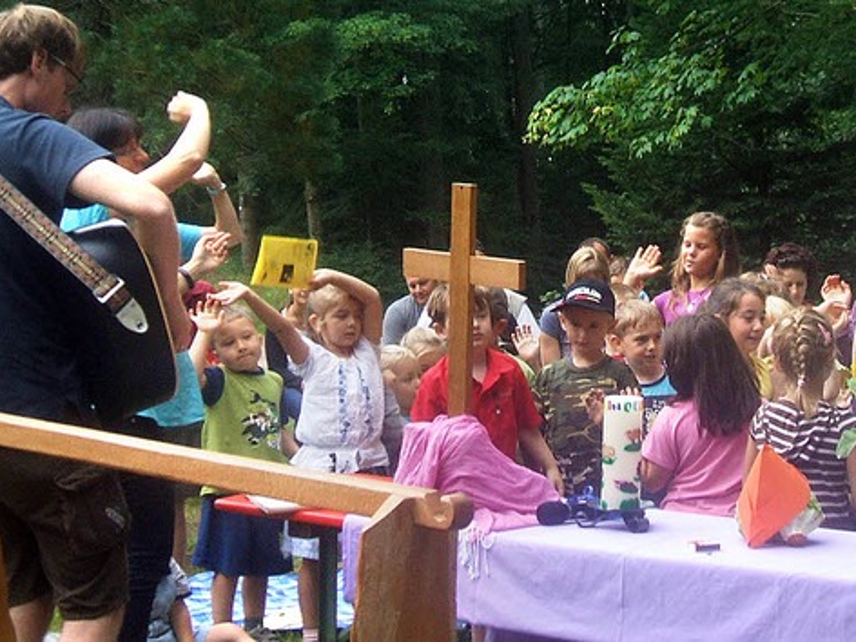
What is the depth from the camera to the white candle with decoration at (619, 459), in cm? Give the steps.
Opposite edges: (622, 394), (620, 510)
Real span parallel to the image plane ~ 33.9 cm
Apparent span = sqrt((622 - 620)**2 + (510 - 394)**2) = 116 px
Focal length ~ 1550 px
Distance from the camera = focal length * real span / apparent span = 1550 * 33.9 / 116 = 453.0 cm
